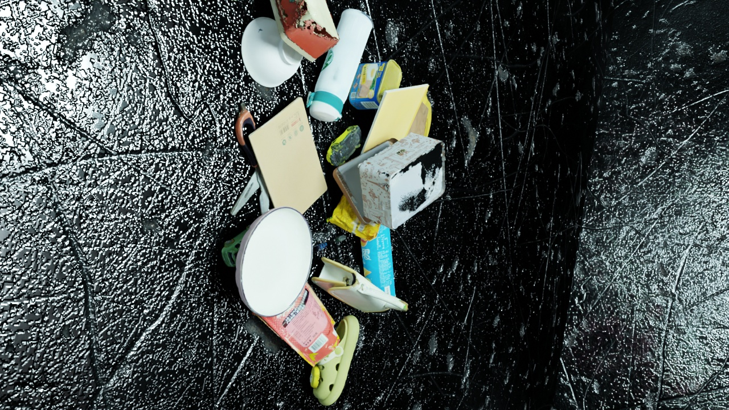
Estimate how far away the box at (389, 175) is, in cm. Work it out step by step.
Edge pixels: (345, 198), (443, 144)
Real size parallel to the image plane ~ 22.7 cm
Apparent size = sqrt((443 - 345)**2 + (198 - 144)**2) = 112 px
Focal length ~ 520 px
Distance from the camera = focal length * real size / apparent size = 520 * 22.7 / 112 = 105.4 cm
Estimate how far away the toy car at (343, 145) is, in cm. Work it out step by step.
Edge pixels: (360, 129), (327, 161)
Real size parallel to the image plane ~ 9.6 cm
Apparent size = sqrt((360 - 327)**2 + (161 - 129)**2) = 46 px
Distance from the camera = focal length * real size / apparent size = 520 * 9.6 / 46 = 108.5 cm
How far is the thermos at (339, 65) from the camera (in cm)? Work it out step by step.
Edge pixels: (359, 9), (320, 121)
Real size parallel to the image plane ~ 23.0 cm
Apparent size = sqrt((359 - 320)**2 + (121 - 9)**2) = 119 px
Distance from the camera = focal length * real size / apparent size = 520 * 23.0 / 119 = 100.5 cm
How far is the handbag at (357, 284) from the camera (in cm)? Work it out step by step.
Edge pixels: (321, 258), (408, 308)
Real size parallel to the image plane ~ 20.5 cm
Apparent size = sqrt((408 - 321)**2 + (308 - 258)**2) = 100 px
Distance from the camera = focal length * real size / apparent size = 520 * 20.5 / 100 = 106.6 cm
